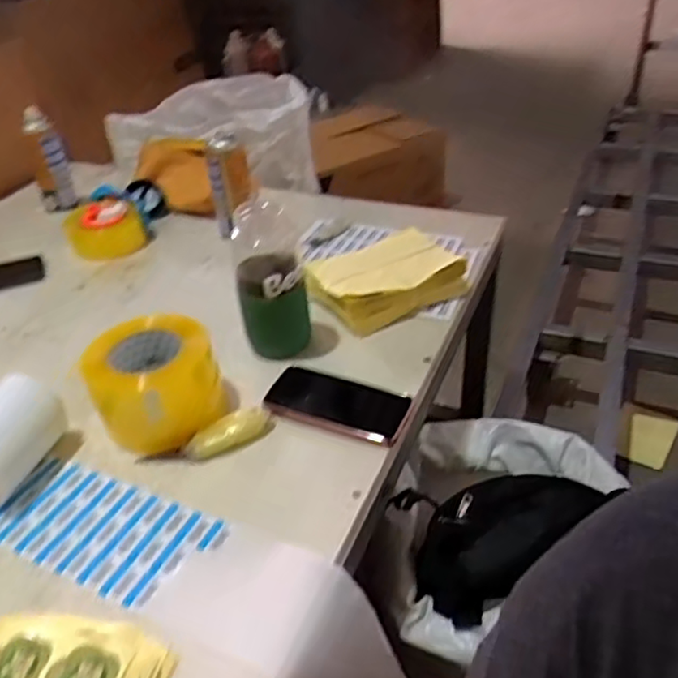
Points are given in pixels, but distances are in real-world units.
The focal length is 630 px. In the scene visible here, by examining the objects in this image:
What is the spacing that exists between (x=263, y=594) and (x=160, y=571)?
9.5 cm

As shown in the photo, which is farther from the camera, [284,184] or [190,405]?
[284,184]

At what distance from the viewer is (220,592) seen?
55.6cm

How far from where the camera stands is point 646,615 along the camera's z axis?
8.15 inches

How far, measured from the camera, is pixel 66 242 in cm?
103.1

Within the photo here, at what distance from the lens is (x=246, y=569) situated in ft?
1.872

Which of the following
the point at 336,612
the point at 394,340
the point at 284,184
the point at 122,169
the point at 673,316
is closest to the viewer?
the point at 336,612

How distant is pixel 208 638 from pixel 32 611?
0.502 ft

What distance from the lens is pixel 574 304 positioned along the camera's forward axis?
1.790m

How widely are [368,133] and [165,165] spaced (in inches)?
42.40

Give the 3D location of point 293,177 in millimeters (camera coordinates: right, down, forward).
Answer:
(-89, -321, 1256)

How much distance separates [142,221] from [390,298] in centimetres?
48.7

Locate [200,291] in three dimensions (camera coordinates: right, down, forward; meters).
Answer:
(-0.181, -0.062, 0.829)

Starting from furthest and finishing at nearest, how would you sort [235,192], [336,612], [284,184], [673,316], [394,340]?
[673,316]
[284,184]
[235,192]
[394,340]
[336,612]

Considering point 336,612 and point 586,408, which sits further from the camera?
point 586,408

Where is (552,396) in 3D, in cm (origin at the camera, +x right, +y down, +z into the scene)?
(51.1, 13.7, 151.6)

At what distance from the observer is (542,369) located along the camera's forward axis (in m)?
1.519

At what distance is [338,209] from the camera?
45.67 inches

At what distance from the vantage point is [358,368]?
75.9 centimetres

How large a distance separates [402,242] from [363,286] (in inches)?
4.35

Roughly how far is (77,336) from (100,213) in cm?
23.6

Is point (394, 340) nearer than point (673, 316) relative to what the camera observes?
Yes

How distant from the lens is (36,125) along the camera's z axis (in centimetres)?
111.6
